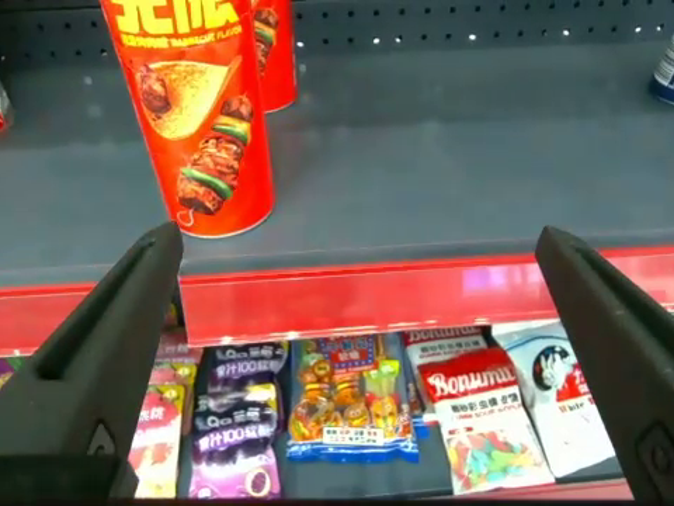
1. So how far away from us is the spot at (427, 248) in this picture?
25.9 centimetres
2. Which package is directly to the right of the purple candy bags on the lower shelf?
A blue-edged clear bag with bear-shaped candies is directly to the right of the purple bags.
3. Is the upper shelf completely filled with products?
No, most of the upper shelf is empty.
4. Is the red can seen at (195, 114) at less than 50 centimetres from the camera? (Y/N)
Y
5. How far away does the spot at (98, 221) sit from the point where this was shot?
28.0 centimetres
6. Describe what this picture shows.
A dark gripper's two fingers reach toward store shelves with a red edge strip, with tall red barbecue-flavor cans above and colorful bags of candy below.
